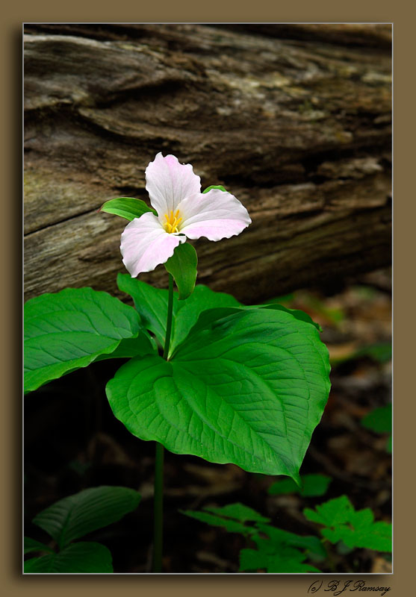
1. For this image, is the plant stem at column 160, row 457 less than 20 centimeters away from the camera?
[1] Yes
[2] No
2
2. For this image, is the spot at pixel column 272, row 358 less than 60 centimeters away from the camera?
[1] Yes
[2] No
1
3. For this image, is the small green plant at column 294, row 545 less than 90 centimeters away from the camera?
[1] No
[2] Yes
2
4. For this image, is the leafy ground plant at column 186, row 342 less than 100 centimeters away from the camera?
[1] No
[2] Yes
2
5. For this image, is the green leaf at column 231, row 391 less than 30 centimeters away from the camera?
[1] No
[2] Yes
1
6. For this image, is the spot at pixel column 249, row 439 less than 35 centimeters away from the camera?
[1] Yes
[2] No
2
